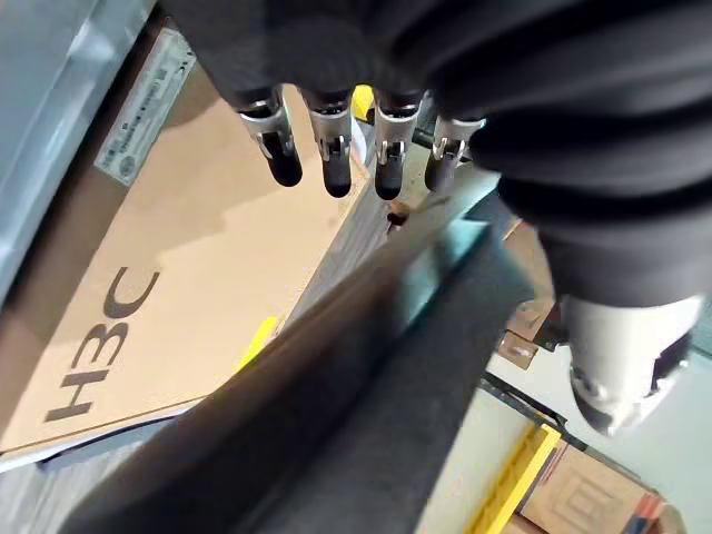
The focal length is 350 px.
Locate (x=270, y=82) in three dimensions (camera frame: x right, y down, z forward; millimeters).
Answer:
(-26, -58, 100)

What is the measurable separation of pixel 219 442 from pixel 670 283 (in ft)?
0.350

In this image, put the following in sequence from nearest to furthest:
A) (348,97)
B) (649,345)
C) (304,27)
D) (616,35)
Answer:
(616,35), (304,27), (649,345), (348,97)

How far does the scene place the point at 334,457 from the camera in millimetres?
85

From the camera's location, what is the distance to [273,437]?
3.46 inches

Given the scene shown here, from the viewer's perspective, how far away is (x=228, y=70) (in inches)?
3.76

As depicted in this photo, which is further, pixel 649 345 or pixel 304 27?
pixel 649 345

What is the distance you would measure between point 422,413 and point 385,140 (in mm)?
116

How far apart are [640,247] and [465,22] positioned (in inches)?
1.87

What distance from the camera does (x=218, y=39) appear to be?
0.082 metres

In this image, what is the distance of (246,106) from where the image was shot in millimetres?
120

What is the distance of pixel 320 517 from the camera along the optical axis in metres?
0.079

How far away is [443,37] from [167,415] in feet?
1.736

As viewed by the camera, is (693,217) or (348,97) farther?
(348,97)

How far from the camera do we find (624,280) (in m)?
0.073

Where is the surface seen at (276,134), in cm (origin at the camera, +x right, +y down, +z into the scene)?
(-3.5, -6.2, 14.1)

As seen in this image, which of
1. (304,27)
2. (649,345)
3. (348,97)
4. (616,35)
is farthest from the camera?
(348,97)

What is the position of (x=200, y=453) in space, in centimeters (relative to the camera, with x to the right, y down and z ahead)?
(-4.0, 4.1, 8.7)

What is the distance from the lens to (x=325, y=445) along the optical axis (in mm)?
87

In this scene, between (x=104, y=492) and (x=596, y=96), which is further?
(x=104, y=492)

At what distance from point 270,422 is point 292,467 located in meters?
0.013

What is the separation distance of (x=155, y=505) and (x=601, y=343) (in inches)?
4.84

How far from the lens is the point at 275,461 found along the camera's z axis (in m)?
0.084
